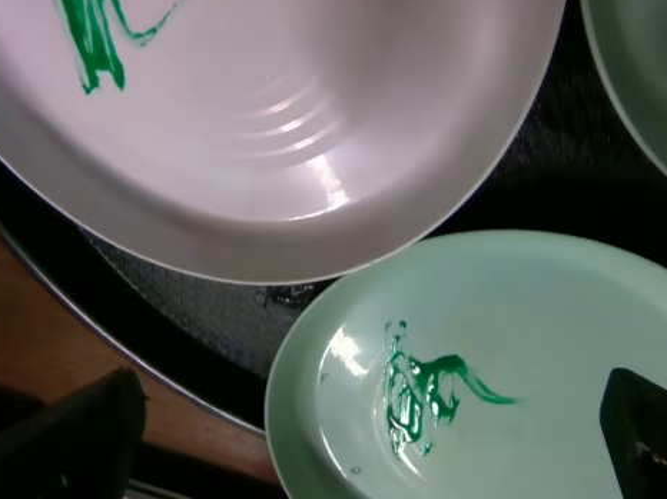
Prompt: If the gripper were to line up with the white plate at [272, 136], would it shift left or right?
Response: left

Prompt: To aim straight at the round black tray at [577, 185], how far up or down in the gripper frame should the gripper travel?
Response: up by 0.024 m

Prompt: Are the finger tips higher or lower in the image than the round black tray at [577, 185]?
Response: lower

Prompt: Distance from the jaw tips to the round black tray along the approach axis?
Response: 0.074 m

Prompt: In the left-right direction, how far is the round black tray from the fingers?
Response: right by 0.069 m

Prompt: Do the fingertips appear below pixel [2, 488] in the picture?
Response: no

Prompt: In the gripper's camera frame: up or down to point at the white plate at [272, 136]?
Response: up

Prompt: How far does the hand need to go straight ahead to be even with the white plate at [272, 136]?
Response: 0.087 m

